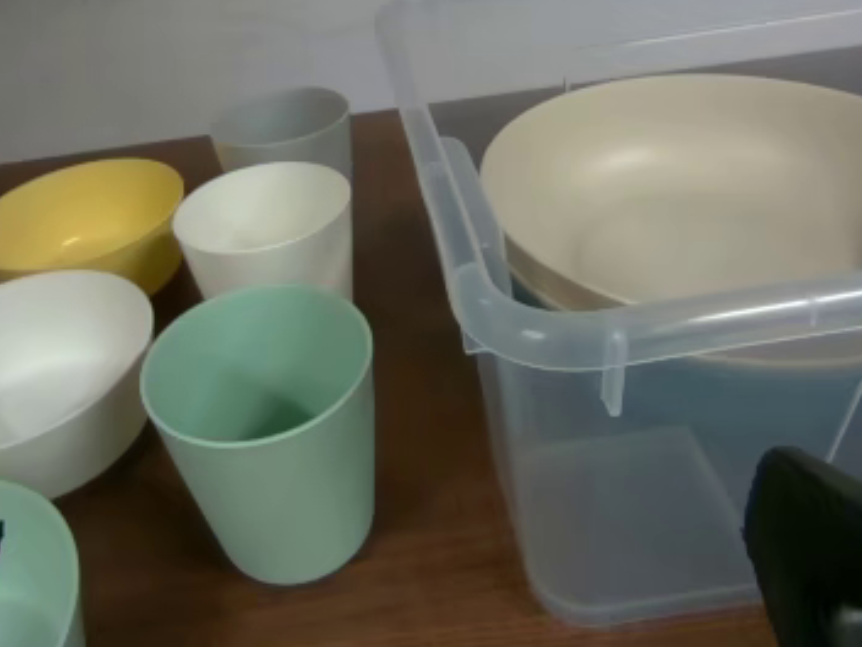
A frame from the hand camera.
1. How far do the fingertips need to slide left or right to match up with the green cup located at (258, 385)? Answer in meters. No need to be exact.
0.04 m left
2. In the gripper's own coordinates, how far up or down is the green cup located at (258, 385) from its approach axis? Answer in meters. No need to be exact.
0.12 m down
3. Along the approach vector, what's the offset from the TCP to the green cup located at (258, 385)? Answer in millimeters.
~167 mm
